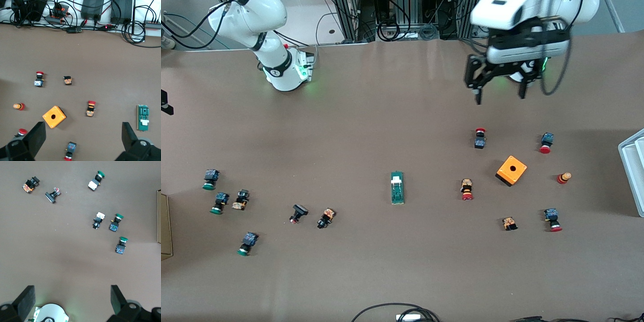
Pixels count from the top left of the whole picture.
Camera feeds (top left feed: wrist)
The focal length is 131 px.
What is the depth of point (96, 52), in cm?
74.7
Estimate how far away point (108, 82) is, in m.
0.704
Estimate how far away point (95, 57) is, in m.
0.739
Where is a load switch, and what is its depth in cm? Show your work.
Position in the image: (143, 117)
Endpoints: (143, 105), (143, 131)
Span in pixels = 131 - 105 = 26 px
True span ≈ 12.1 cm
Depth = focal length * true span / span in pixels = 131 * 12.1 / 26 = 61.0 cm
